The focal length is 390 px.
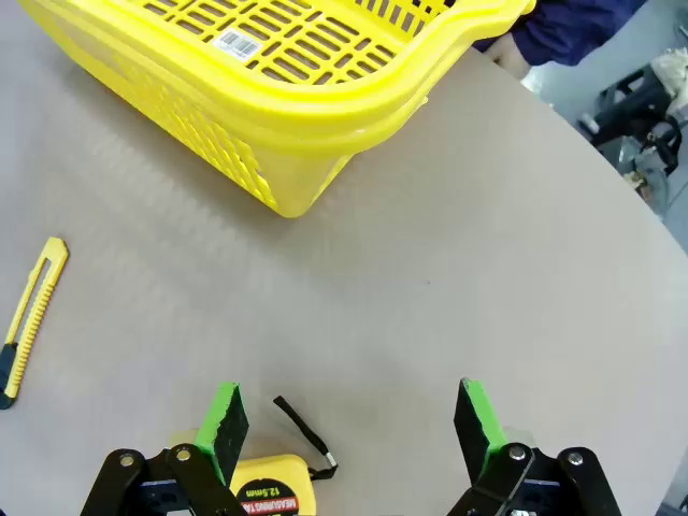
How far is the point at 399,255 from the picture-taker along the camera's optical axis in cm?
26.8

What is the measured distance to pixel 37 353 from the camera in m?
0.219

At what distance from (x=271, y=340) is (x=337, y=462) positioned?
0.093 meters

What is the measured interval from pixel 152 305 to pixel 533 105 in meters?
0.364

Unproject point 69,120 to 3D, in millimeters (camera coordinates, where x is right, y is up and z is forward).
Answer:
(-232, 125, 255)

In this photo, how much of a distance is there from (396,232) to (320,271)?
0.060 m

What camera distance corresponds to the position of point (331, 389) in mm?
246

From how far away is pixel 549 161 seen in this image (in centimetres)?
30.5

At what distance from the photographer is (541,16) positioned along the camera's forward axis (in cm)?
38.7

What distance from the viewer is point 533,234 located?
28.8 centimetres

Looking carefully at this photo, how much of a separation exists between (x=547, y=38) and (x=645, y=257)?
31.0cm

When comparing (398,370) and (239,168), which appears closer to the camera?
(239,168)

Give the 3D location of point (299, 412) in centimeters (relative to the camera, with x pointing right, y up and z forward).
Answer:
(-2.9, -9.3, 24.0)

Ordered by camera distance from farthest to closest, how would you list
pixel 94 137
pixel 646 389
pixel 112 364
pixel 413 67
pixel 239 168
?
pixel 646 389 > pixel 94 137 > pixel 112 364 > pixel 239 168 > pixel 413 67

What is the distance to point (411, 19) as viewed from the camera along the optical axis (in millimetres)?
284

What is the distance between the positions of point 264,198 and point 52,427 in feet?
0.758

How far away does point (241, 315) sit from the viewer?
24.7cm

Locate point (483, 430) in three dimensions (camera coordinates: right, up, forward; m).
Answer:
(0.040, -0.046, 0.099)

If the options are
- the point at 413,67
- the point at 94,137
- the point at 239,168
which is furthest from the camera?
the point at 94,137

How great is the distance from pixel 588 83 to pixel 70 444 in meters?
2.283

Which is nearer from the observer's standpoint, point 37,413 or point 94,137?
point 37,413

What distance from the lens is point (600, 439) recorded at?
0.866 feet

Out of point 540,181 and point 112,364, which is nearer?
point 112,364
